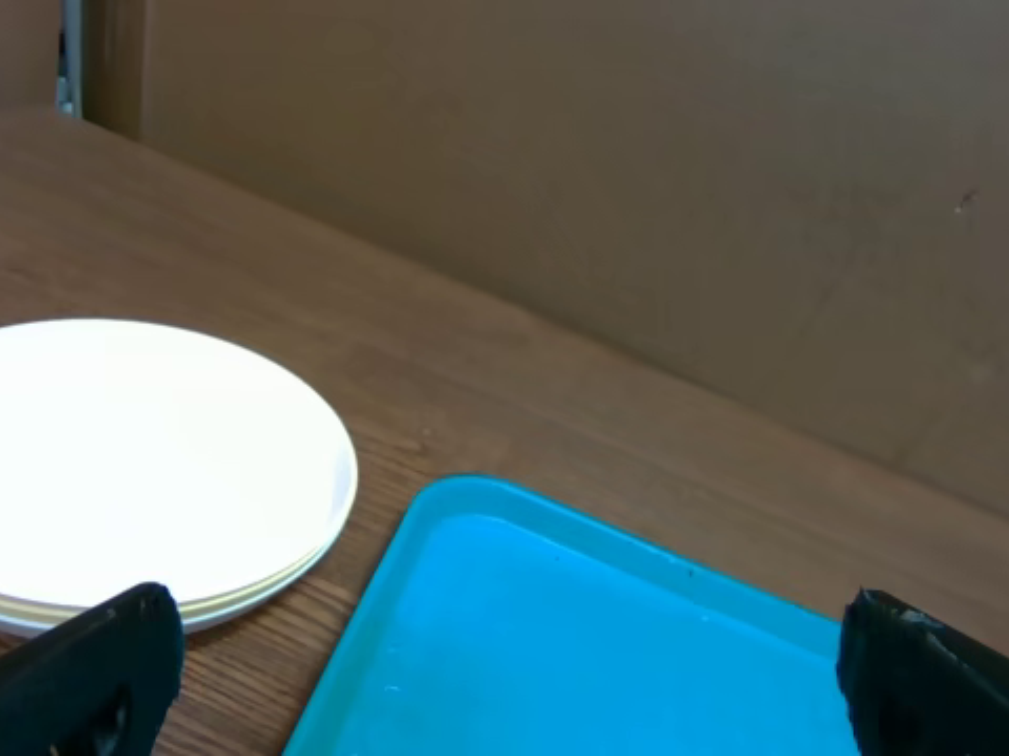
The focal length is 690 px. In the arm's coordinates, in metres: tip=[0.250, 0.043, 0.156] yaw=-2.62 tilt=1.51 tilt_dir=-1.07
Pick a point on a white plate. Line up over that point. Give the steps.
White plate: at (85, 458)
Spot straight below the gripper: below the picture
Error right in the picture ~ -0.135 m
Error up in the picture ~ 0.170 m
Picture right, in the arm's axes = (cos(yaw), sin(yaw)) = (cos(-2.62), sin(-2.62)) = (-0.867, -0.498)
Picture up, in the arm's axes = (-sin(yaw), cos(yaw)) = (0.498, -0.867)
Move = error right * picture right + error up * picture up = -0.135 * (-0.867, -0.498) + 0.170 * (0.498, -0.867) = (0.202, -0.080) m
New position = tip + move = (0.250, 0.043) + (0.202, -0.080) = (0.452, -0.037) m
Length of the move = sqrt(0.202**2 + (-0.080)**2) = 0.217 m
Lined up to begin with (within 0.02 m)? 0.217 >= 0.02, so no
